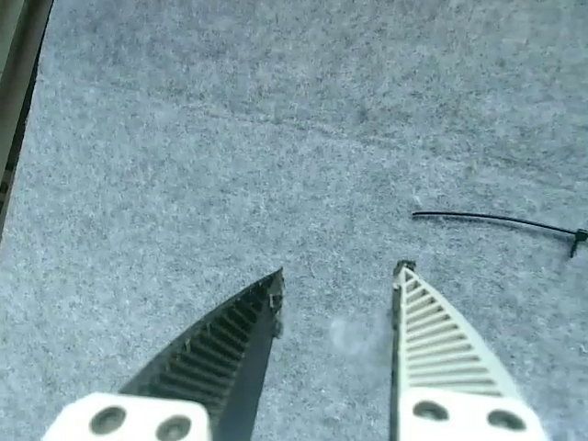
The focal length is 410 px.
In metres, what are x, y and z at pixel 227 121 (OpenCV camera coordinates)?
(-0.042, -0.062, 0.260)

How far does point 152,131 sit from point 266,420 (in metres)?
0.20

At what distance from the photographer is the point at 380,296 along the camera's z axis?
0.736ft

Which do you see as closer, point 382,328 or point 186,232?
point 382,328

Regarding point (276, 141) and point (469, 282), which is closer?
point (469, 282)

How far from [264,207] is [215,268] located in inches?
2.00

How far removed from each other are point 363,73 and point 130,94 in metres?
0.16

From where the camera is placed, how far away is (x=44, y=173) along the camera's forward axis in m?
0.31

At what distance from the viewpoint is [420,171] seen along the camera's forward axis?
0.22 m

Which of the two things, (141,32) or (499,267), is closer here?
(499,267)

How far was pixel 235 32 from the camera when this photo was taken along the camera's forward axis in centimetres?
26.0

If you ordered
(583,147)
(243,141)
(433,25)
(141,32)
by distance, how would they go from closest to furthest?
(583,147), (433,25), (243,141), (141,32)

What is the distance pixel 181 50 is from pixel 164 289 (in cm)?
15.7

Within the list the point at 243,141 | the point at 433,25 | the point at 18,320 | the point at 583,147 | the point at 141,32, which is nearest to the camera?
the point at 583,147

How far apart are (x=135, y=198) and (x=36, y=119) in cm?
11.3

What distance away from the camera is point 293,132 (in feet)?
0.80

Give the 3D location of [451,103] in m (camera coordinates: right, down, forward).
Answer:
(0.081, -0.060, 0.215)

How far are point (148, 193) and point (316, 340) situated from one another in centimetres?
14.7

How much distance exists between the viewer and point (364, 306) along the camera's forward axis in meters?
0.23

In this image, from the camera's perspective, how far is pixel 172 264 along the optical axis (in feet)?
0.89

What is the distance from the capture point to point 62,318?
303 millimetres

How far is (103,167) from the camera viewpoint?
294 mm

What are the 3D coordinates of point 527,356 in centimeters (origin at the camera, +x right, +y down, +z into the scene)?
(11.2, 6.5, 19.9)
